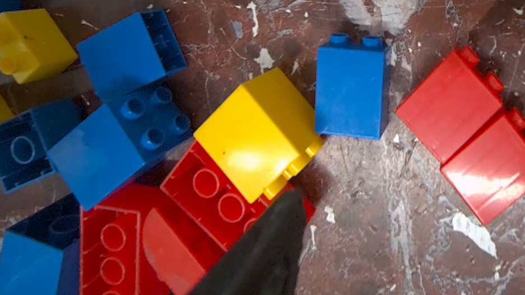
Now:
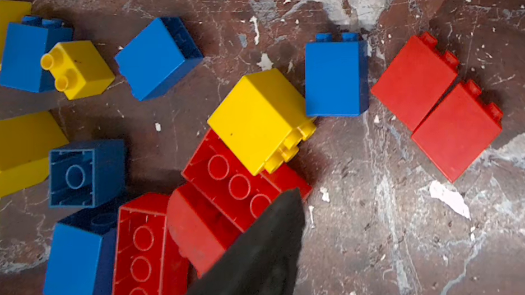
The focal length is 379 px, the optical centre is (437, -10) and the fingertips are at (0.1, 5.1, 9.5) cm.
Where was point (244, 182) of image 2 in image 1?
[236, 203]
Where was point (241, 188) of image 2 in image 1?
[233, 210]
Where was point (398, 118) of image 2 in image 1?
[422, 141]
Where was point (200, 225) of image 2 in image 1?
[180, 248]
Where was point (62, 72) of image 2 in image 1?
[9, 52]
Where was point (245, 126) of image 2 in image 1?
[241, 144]
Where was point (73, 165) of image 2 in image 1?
[18, 136]
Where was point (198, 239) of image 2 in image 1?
[178, 263]
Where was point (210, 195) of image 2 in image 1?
[195, 215]
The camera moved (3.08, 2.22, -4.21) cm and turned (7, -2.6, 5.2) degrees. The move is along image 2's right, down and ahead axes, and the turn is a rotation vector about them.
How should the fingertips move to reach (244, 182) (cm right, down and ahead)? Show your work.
In image 1: (236, 203)
Lens distortion: small
Corrected for the turn = (236, 203) rotated by (-7, 2.6, -5.2) degrees = (265, 281)
Shift in y = 281 − 182 = 99 px
Pixels from centre = 281 − (-10) = 291 px
Depth = (focal length × move down − pixels from centre × move ahead) ÷ shift = (379 × 2.22 − 291 × (-4.21)) ÷ 99 = (841.38 − (-1225.11)) ÷ 99 = 2066.49 ÷ 99 = 20.9 cm
Right of the camera ≈ -10.7 cm
Down from the camera ≈ 9.9 cm
Offset = (right, down, depth) − fingertips = (-10.7, 9.9, 20.9) − (0.1, 5.1, 9.5) = (-10.8, 4.8, 11.4) cm
Is that point where the fingertips would close? no
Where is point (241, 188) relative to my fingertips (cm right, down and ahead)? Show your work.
In image 1: (233, 210)
Lens distortion: small
Corrected for the turn = (233, 210) rotated by (-7, 2.6, -5.2) degrees = (262, 289)
Shift in y = 289 − 188 = 101 px
Pixels from centre = 289 − (-10) = 299 px
Depth = (focal length × move down − pixels from centre × move ahead) ÷ shift = (379 × 2.22 − 299 × (-4.21)) ÷ 101 = (841.38 − (-1258.79)) ÷ 101 = 2100.17 ÷ 101 = 20.8 cm
Right of the camera ≈ -10.7 cm
Down from the camera ≈ 10.1 cm
Offset = (right, down, depth) − fingertips = (-10.7, 10.1, 20.8) − (0.1, 5.1, 9.5) = (-10.8, 5.0, 11.3) cm
Is that point where the fingertips would close? no
